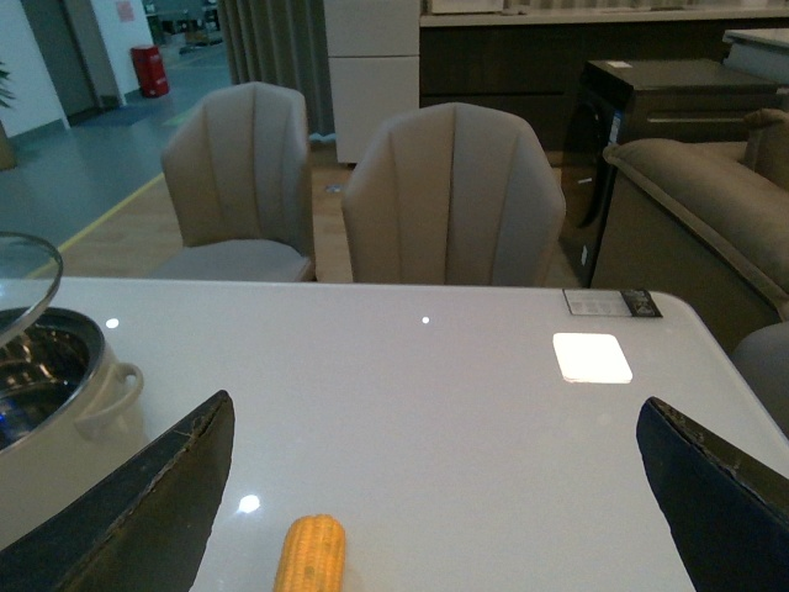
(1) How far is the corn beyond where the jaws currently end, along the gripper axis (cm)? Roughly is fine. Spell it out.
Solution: fifteen centimetres
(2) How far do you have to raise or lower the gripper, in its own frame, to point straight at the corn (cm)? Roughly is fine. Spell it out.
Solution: down: twenty-nine centimetres
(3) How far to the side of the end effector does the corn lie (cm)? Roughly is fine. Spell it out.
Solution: left: seven centimetres
